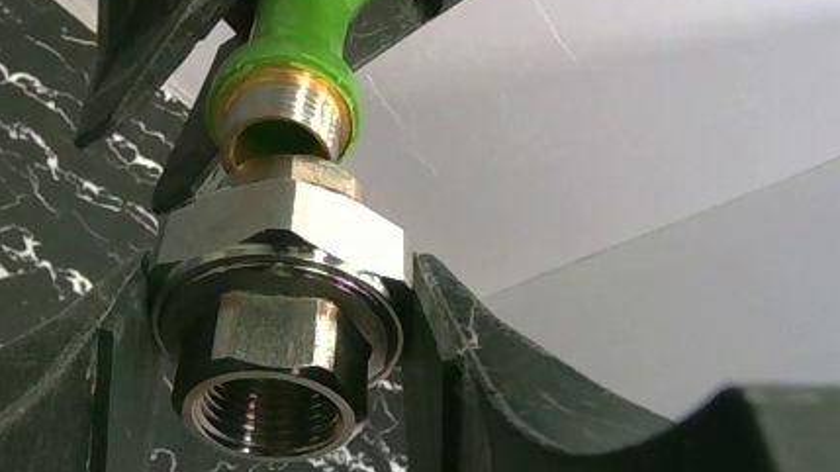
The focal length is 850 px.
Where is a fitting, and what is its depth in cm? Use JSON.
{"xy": [280, 283], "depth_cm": 11.8}
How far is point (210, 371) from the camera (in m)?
0.090
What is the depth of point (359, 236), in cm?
12.3
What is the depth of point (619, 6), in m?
0.776
